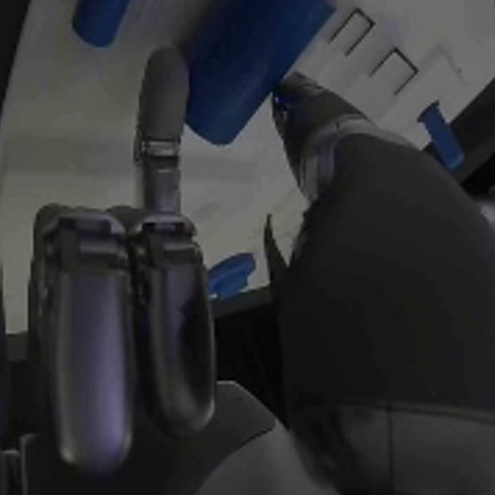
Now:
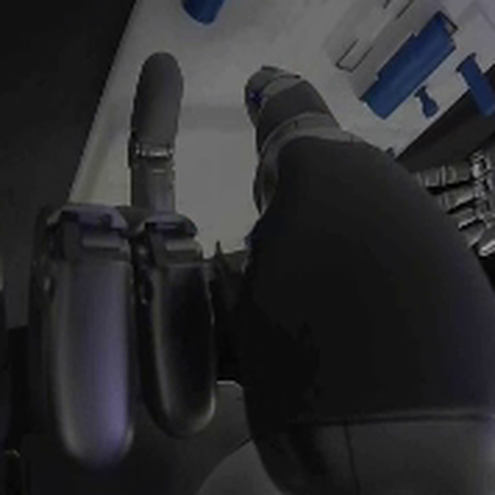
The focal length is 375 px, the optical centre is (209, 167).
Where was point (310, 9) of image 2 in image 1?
hidden
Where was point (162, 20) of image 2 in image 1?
[53, 41]
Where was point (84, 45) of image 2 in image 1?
out of view
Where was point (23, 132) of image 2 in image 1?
out of view
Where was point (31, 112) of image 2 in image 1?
out of view
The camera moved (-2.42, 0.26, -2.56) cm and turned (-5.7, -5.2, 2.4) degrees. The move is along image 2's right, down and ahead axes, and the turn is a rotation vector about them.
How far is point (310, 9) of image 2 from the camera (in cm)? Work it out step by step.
In image 1: hidden, so can't triangulate
Estimated depth ~ 17.3 cm
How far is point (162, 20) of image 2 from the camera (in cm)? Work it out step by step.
In image 1: (53, 41)
Lens distortion: too large to triangulate
Estimated depth ~ 14.8 cm
